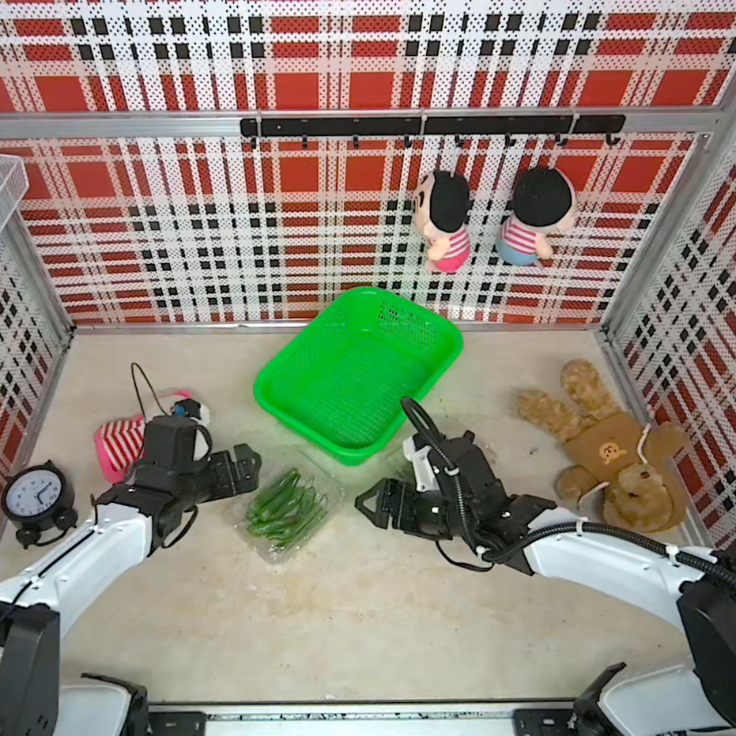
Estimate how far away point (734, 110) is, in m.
0.88
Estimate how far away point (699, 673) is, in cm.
46.7
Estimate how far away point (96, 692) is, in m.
0.59
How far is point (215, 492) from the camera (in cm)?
80.6
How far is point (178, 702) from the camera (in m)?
0.79
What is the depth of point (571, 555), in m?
0.57
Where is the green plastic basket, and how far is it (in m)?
(351, 382), 1.139 m
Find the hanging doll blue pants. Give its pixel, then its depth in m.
(543, 199), 0.938 m
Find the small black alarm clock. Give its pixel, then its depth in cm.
(38, 501), 95.4 cm
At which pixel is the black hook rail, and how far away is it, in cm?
(507, 126), 89.6 cm
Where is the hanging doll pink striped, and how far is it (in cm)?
(441, 206), 96.5 cm
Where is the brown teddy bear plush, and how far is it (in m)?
(635, 467), 0.899 m
